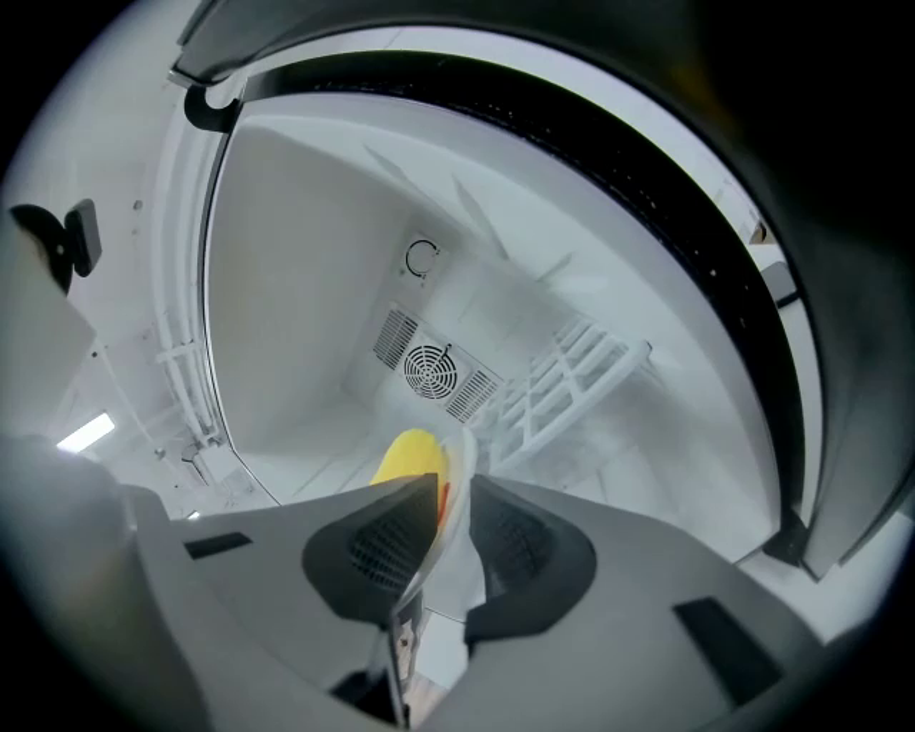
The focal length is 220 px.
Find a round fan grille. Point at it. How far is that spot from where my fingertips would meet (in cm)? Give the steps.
Where the fingertips would meet: at (436, 468), depth ≈ 10.7 cm
Round fan grille: at (431, 369), depth ≈ 29.9 cm
Forward = object depth − fingertip depth = 29.9 − 10.7 = 19.2 cm
Right of the fingertips ≈ -1.9 cm
Down from the fingertips ≈ -4.9 cm
Total distance = √(forward² + right² + down²) = √(19.2² + (-1.9)² + (-4.9)²) = 19.9 cm
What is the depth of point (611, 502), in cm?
18.2
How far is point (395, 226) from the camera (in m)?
0.22
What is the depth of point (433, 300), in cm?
26.8
